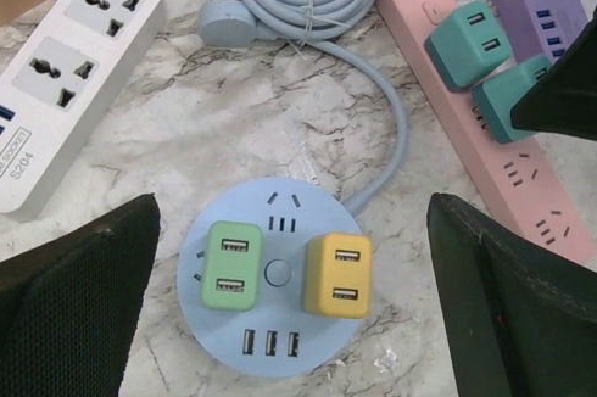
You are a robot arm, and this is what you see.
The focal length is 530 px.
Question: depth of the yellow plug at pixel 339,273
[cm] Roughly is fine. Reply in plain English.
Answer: The yellow plug at pixel 339,273 is at a depth of 25 centimetres.

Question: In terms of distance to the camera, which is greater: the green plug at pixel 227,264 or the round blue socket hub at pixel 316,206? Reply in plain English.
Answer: Checking the green plug at pixel 227,264 against the round blue socket hub at pixel 316,206, the farther from the camera turns out to be the round blue socket hub.

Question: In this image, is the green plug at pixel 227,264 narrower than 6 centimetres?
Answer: yes

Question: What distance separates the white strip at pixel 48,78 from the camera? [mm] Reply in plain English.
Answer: The white strip at pixel 48,78 appears at a camera distance of 288 millimetres.

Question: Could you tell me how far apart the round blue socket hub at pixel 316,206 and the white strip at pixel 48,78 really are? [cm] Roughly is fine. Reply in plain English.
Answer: The round blue socket hub at pixel 316,206 and the white strip at pixel 48,78 sit about 16 centimetres from each other.

